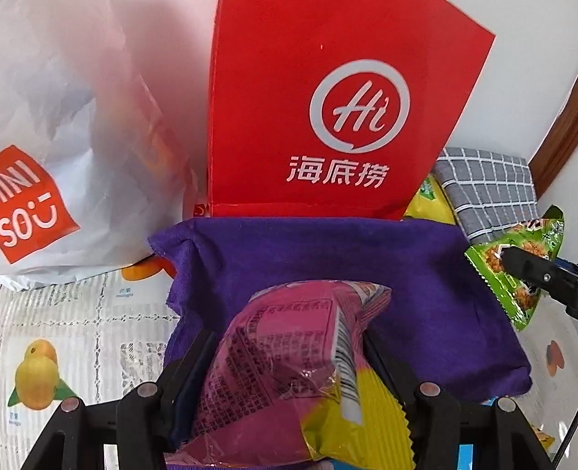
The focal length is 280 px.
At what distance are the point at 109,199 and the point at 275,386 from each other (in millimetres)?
170

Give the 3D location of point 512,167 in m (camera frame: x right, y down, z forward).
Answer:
(0.435, -0.144, 0.409)

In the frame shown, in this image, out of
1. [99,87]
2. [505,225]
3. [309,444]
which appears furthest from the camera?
[505,225]

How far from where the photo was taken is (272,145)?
21.3 centimetres

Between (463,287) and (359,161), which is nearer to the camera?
(359,161)

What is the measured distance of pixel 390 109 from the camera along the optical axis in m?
0.202

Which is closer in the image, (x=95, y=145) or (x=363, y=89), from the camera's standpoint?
(x=95, y=145)

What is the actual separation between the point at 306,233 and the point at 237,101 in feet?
0.483

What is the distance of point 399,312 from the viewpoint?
0.259 m

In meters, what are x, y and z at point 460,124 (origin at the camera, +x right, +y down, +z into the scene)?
(0.270, -0.183, 0.361)

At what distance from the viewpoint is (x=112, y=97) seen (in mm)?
133

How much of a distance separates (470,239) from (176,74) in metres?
0.391

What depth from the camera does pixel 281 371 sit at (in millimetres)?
74

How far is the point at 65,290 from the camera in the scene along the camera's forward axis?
205 millimetres

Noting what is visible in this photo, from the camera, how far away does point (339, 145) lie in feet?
0.736

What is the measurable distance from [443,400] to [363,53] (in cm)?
20.2

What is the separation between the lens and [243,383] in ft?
0.243

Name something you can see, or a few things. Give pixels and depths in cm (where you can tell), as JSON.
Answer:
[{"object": "fruit-print tablecloth", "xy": [55, 339], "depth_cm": 17.1}, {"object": "white MINISO bag", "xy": [32, 129]}, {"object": "green packet", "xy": [491, 271], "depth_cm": 15.8}, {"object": "red paper bag", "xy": [329, 97], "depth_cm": 18.7}, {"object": "purple cloth", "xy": [338, 261], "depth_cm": 28.7}]
